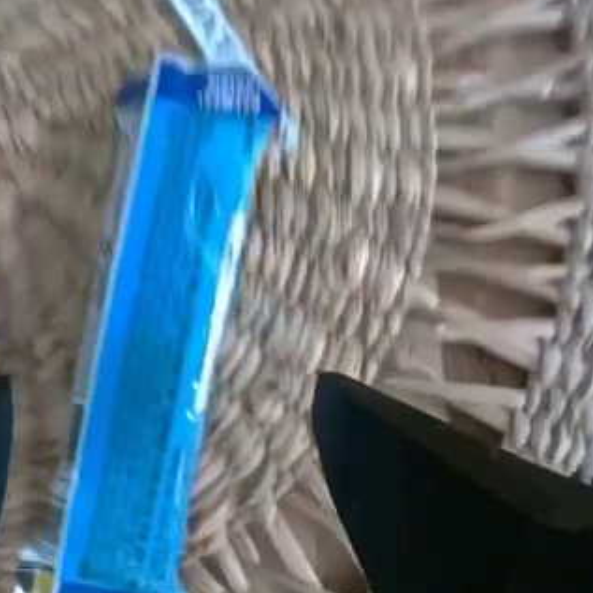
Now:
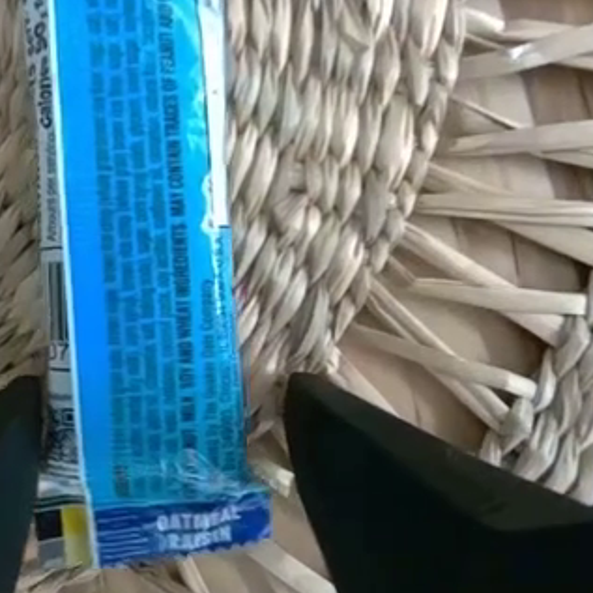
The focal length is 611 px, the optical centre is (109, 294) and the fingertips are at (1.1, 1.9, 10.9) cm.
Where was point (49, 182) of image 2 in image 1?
[89, 348]
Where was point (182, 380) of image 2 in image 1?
[144, 511]
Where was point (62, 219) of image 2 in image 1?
[91, 378]
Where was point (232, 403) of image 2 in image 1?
[175, 534]
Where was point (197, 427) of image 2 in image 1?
[147, 545]
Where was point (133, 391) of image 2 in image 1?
[109, 510]
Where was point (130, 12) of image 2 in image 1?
[174, 250]
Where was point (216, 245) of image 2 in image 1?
[191, 426]
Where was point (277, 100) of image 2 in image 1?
[271, 316]
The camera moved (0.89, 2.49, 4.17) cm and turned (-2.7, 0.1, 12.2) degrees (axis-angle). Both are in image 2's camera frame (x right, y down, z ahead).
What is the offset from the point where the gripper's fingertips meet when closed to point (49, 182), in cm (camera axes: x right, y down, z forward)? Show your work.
Same point in image 1: (89, 348)
Lens distortion: small
Corrected for the turn = (89, 348) rotated by (2.7, -0.1, -12.2) degrees = (97, 322)
Parallax in y = 322 − 182 = 140 px
Pixels from centre = 322 − 294 = 28 px
Depth = (focal length × move down − pixels from centre × move ahead) ÷ parallax = (611 × 2.49 − 28 × 4.17) ÷ 140 = (1521.39 − 116.76) ÷ 140 = 1404.63 ÷ 140 = 10.0 cm
Right of the camera = (x − centre x) × depth ÷ focal length = (49 − 109) × 10.0 ÷ 611 = -1.0 cm
Down from the camera = (y − centre y) × depth ÷ focal length = (182 − 294) × 10.0 ÷ 611 = -1.8 cm
Offset = (right, down, depth) − fingertips = (-1.0, -1.8, 10.0) − (1.1, 1.9, 10.9) = (-2.1, -3.7, -0.9) cm
Would closing now pinch that exact spot? no
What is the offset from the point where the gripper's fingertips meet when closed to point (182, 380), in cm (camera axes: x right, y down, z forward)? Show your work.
Same point in image 1: (144, 511)
Lens distortion: small
Corrected for the turn = (144, 511) rotated by (2.7, -0.1, -12.2) degrees = (184, 467)
Parallax in y = 467 − 380 = 87 px
Pixels from centre = 467 − 294 = 173 px
Depth = (focal length × move down − pixels from centre × move ahead) ÷ parallax = (611 × 2.49 − 173 × 4.17) ÷ 87 = (1521.39 − 721.41) ÷ 87 = 799.98 ÷ 87 = 9.2 cm
Right of the camera = (x − centre x) × depth ÷ focal length = (182 − 109) × 9.2 ÷ 611 = 1.1 cm
Down from the camera = (y − centre y) × depth ÷ focal length = (380 − 294) × 9.2 ÷ 611 = 1.3 cm
Offset = (right, down, depth) − fingertips = (1.1, 1.3, 9.2) − (1.1, 1.9, 10.9) = (0.0, -0.6, -1.7) cm
Would closing now pinch that exact spot? maybe
